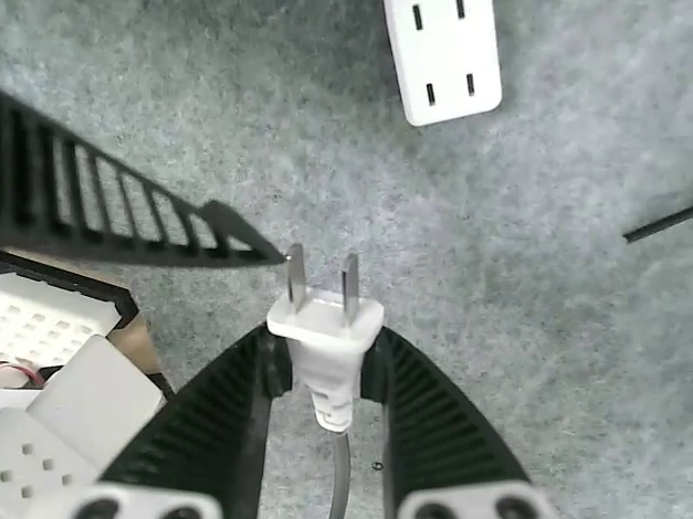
- Work out how far the white two-prong plug near <324, 327> is from point <91, 353>. Answer in a sentence.
- The vector from the white two-prong plug near <324, 327> to point <91, 353> has a length of 0.154 m.
- I need to know which is nearer the camera, point <265, 477> or the white two-prong plug near <324, 327>. Answer in a sentence.
- Between point <265, 477> and the white two-prong plug near <324, 327>, the lens is nearest to the white two-prong plug near <324, 327>.
- Between point <616, 451> and point <428, 30>, what's closest to the camera? Answer in a sentence.
- Comparing point <616, 451> with point <428, 30>, the nearer to the camera is point <428, 30>.
- I want to know how far point <672, 77> is from the camera. Answer in a sentence.
- The range from the camera to point <672, 77> is 0.157 m.
- Depth check: which is nearer the camera, point <365, 10> or point <632, 480>? Answer in a sentence.
- Between point <365, 10> and point <632, 480>, the one more in the foreground is point <365, 10>.
- Where along the depth axis is point <91, 353>, counting from the camera? Answer in a sentence.
- Seen from the camera, point <91, 353> lies at a depth of 0.216 m.
